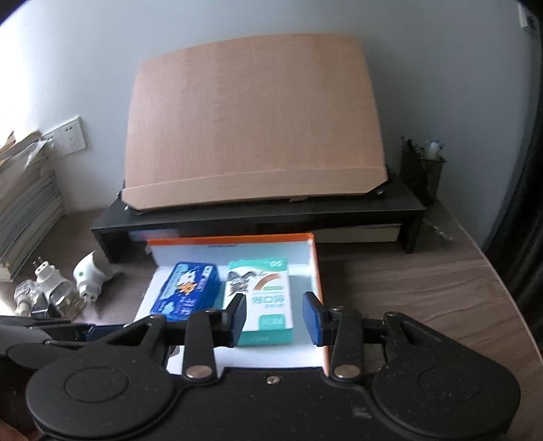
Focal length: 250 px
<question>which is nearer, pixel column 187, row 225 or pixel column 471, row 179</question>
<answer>Pixel column 187, row 225</answer>
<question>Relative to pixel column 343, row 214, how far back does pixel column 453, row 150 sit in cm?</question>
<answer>Approx. 14.1 cm</answer>
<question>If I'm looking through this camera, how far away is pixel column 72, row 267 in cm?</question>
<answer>Approx. 36.7 cm</answer>
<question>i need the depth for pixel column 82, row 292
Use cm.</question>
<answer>Approx. 28.0 cm</answer>
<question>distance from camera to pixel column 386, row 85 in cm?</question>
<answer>Approx. 37.9 cm</answer>
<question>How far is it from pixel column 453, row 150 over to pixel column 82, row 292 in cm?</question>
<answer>Approx. 74.8 cm</answer>
